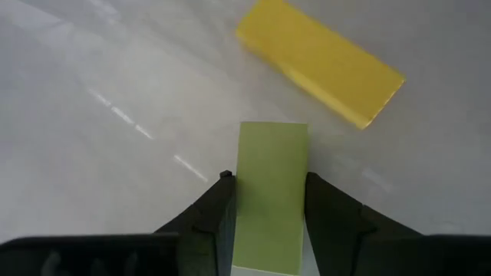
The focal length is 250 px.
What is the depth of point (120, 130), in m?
0.14
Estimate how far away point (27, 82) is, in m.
0.16
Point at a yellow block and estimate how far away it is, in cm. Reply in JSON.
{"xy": [327, 65], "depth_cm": 11.5}
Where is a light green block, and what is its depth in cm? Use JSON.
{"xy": [273, 142], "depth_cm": 10.9}
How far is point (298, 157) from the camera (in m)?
0.10
